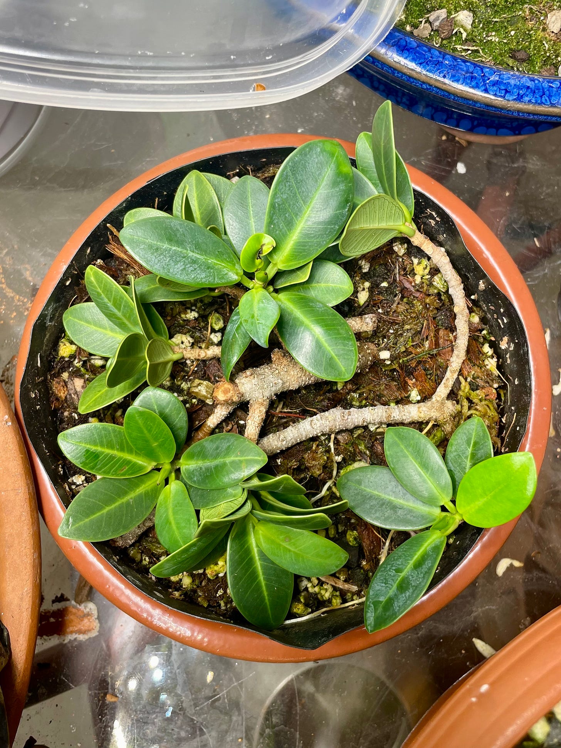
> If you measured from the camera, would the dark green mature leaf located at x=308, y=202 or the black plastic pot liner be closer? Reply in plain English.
The nearer one is the dark green mature leaf.
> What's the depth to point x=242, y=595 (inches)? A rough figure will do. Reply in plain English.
Close to 10 inches.
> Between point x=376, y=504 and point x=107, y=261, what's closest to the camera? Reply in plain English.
Going with point x=376, y=504.
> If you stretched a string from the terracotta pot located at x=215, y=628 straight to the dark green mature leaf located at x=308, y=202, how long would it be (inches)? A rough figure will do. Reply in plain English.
Looks like 7 inches.
